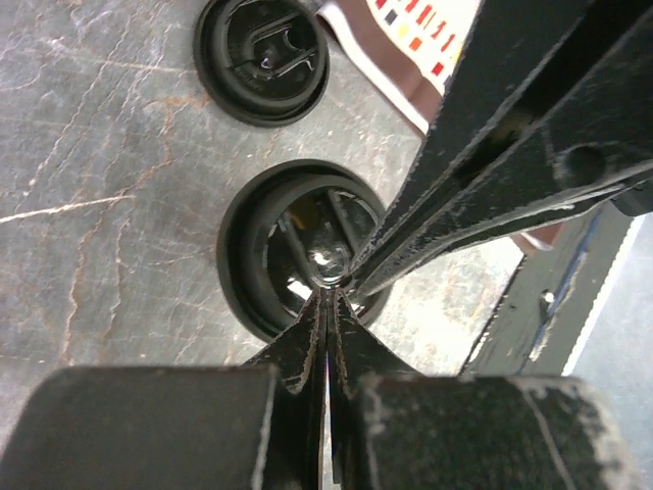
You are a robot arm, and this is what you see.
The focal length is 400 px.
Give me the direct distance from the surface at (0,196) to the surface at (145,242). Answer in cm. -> 7.4
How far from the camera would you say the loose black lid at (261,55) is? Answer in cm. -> 25.1
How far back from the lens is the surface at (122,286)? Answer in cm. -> 23.6
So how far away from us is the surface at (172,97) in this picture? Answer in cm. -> 24.5
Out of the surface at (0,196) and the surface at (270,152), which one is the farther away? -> surface at (270,152)
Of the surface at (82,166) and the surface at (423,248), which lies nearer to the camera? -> surface at (423,248)
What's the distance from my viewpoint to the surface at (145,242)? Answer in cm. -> 24.1
